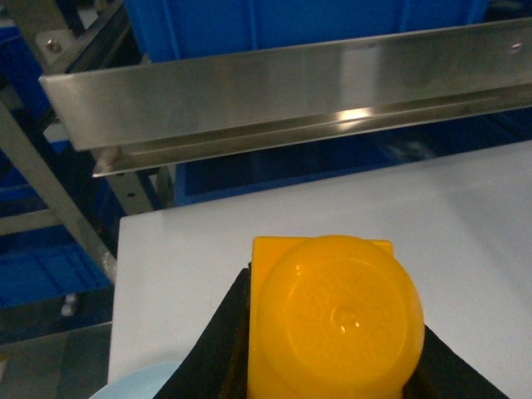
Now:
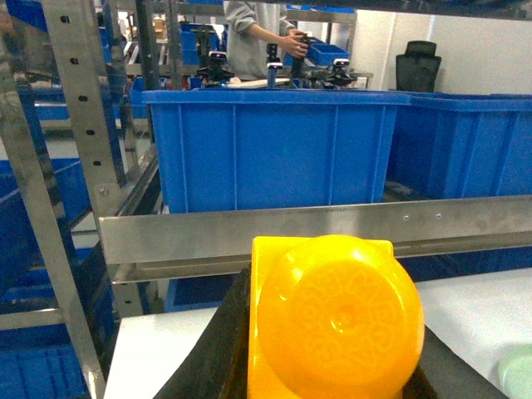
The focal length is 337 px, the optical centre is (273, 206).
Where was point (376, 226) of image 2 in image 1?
[466, 65]
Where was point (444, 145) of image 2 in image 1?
out of view
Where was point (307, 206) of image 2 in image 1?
[366, 37]
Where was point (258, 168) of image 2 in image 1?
out of view
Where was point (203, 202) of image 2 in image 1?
[200, 39]
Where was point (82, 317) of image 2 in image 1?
[81, 217]
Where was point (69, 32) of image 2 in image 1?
out of view
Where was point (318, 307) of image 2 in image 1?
moved
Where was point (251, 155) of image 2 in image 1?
out of view
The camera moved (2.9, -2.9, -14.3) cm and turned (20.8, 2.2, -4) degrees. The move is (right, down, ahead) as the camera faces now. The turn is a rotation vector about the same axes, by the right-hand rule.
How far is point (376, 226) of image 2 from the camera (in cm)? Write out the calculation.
In image 1: (466, 65)
Lens distortion: small
With the camera's turn undone = (466, 65) rotated by (-20.8, -2.2, 4) degrees = (441, 208)
Parallax in x = 441 - 376 = 65 px
Pixels from centre = 441 - 273 = 168 px
Depth = (focal length * move right - pixels from centre * move ahead) / parallax = (337 * 2.9 - 168 * (-14.3)) / 65 = (977.3 - (-2402.4)) / 65 = 3379.7 / 65 = 52.0 cm
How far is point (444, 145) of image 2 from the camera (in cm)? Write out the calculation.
In image 1: out of view, so can't triangulate
Depth by eye: about 50.6 cm
